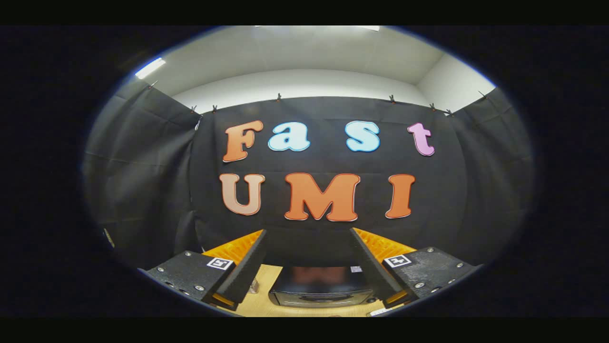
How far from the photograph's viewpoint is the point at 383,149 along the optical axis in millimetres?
812

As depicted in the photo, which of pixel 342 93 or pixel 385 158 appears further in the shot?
pixel 342 93

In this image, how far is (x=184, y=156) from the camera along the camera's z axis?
88.8 cm

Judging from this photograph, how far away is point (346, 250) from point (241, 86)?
7.581ft

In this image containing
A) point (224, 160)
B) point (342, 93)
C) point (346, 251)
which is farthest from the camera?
point (342, 93)

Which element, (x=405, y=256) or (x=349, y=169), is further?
(x=349, y=169)

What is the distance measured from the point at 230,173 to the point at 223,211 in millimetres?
285

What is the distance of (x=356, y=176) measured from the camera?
0.802 meters

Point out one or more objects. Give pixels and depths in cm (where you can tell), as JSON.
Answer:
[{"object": "wooden table", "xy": [266, 305]}, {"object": "toaster oven", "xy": [321, 288], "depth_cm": 45.1}]

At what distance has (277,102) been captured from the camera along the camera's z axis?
953mm

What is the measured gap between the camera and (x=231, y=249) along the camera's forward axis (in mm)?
100

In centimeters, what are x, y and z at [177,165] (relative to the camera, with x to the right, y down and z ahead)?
(-93.3, -10.4, 81.9)

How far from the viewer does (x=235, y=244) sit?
0.110 metres

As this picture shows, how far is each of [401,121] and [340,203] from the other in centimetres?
72.9

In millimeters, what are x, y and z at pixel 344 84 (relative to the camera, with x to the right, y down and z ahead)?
(447, -1313, 1555)

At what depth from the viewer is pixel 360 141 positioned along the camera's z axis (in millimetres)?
833

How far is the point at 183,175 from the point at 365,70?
8.577ft

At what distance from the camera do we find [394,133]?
82.1 cm
